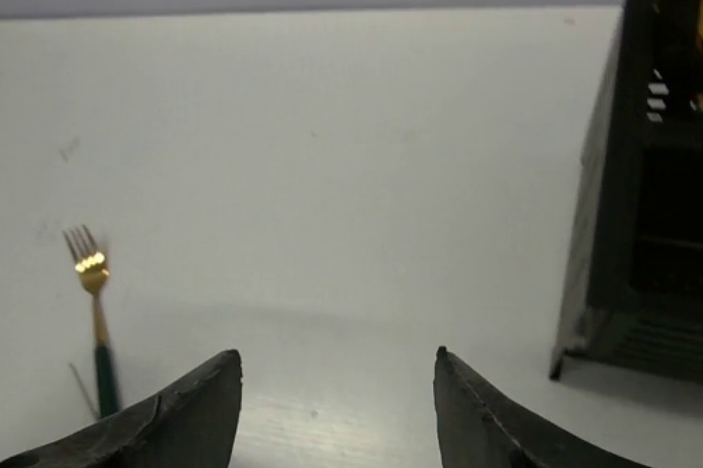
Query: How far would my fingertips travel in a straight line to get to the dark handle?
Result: 31.8 centimetres
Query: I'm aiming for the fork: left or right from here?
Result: left
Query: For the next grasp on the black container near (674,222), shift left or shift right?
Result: right
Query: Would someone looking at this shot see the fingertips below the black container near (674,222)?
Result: yes
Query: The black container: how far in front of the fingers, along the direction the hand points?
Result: 14.8 centimetres
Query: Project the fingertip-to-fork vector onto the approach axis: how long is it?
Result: 23.1 centimetres
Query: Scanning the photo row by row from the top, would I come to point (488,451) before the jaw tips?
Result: no
